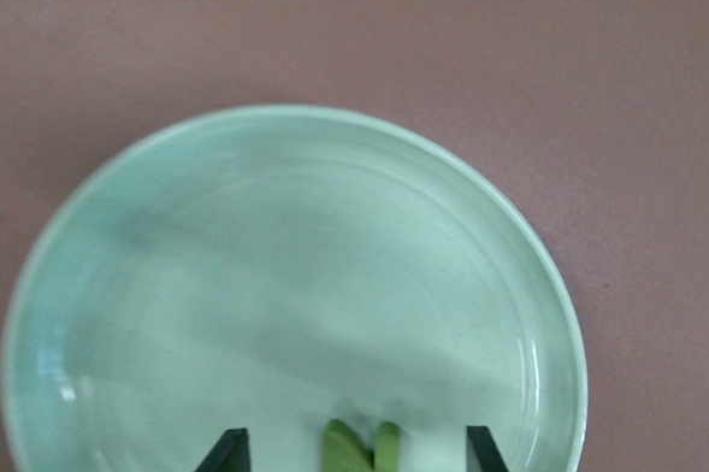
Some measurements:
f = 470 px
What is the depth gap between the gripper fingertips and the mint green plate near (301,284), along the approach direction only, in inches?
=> 0.5 inches
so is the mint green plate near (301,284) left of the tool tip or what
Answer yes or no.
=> yes
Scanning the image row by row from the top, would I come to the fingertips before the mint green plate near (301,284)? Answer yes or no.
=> no
